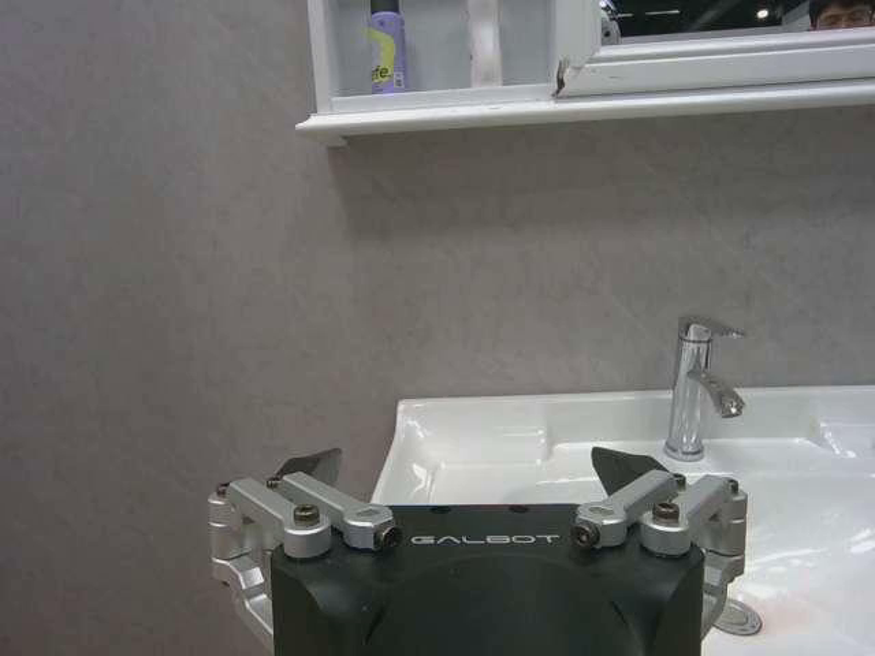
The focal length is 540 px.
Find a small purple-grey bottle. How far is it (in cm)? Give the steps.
Pixel: (387, 21)
Edges: (371, 47), (405, 45)
Apparent size = √((405 - 371)² + (47 - 45)²) = 34 px
True size ≈ 4.0 cm
Depth = focal length × true size / apparent size = 540 × 4.0 / 34 = 63.5 cm
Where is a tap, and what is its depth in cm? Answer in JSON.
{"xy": [697, 383], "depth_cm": 65.4}
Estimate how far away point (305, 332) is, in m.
0.778
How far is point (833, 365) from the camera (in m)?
0.749
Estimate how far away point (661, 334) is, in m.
0.750
